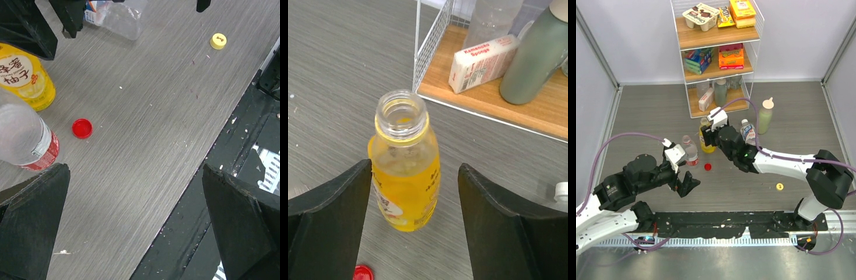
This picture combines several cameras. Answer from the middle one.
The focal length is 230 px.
Is it the rack at <556, 119> or the juice bottle at <404, 175> that's closer to the gripper fingers?
the juice bottle

